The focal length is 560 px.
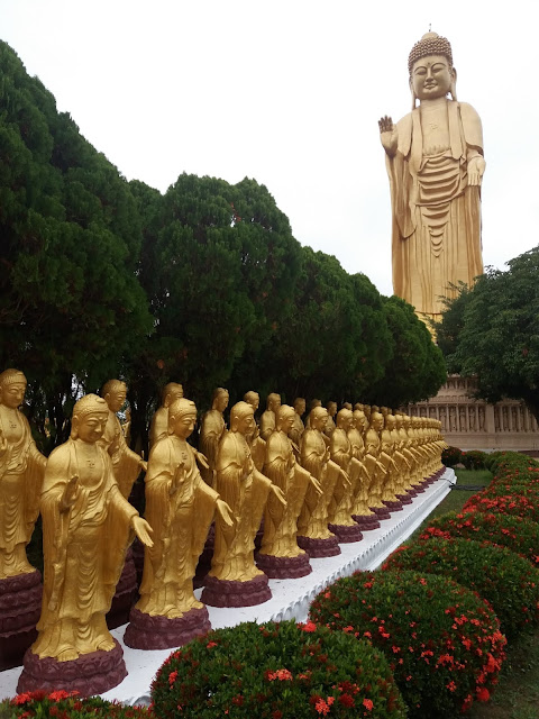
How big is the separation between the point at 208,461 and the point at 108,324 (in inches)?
98.9

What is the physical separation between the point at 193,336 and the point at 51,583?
124 inches

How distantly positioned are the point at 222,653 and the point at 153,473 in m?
1.83

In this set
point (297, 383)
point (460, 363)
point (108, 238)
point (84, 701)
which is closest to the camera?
point (84, 701)

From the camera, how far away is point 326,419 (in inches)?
299

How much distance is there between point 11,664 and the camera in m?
3.93

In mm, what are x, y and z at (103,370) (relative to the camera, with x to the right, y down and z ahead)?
(-1503, 97, 5051)

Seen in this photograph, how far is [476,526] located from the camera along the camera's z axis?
6094 mm

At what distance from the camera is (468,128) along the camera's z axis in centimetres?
2906

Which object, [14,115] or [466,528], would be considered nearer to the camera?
[14,115]

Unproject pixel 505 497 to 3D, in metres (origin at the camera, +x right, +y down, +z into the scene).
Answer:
(3.18, 1.85, 7.50)

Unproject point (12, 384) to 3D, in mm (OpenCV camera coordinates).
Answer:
(-1989, 196, 4316)

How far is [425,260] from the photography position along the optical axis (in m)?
30.0

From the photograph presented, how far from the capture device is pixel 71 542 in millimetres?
3600

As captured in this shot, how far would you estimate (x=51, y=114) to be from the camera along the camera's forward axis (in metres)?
4.79

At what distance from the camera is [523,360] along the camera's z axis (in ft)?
68.9

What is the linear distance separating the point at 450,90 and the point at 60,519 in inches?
1289

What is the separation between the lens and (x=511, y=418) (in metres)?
26.0

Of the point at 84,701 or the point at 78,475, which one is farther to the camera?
the point at 78,475

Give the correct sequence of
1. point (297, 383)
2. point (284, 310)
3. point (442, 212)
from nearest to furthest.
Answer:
1. point (284, 310)
2. point (297, 383)
3. point (442, 212)

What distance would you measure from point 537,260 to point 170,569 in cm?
2190

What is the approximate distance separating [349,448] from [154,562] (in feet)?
15.2
